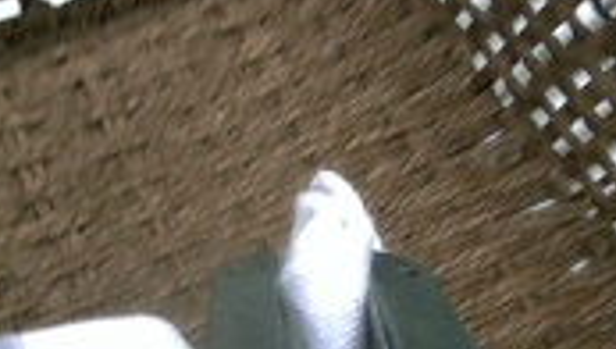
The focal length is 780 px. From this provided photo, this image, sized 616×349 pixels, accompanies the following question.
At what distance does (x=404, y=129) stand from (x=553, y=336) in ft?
0.24

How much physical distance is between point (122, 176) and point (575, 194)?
0.14 m

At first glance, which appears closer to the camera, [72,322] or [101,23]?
[72,322]

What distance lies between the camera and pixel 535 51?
0.750ft

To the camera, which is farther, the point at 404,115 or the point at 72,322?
the point at 404,115

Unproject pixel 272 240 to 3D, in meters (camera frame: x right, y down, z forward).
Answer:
(-0.010, 0.019, 0.215)

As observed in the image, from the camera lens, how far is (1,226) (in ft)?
0.65

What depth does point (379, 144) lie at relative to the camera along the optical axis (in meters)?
0.24

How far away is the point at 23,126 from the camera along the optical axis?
21.1 cm

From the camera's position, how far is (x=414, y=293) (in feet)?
0.32

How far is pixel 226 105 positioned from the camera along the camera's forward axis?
0.23m

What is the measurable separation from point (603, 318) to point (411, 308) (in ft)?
0.51

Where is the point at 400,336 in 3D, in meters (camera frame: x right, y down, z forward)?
(0.010, 0.018, 0.086)

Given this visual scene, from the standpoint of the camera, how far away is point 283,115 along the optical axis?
0.764 feet

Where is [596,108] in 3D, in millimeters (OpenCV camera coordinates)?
(77, -17, 218)

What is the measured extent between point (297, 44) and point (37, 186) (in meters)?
0.09

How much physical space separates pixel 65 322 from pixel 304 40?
0.370 feet

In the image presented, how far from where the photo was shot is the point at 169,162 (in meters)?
0.22

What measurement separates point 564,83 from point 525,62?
1.4 cm

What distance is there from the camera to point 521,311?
0.22 metres
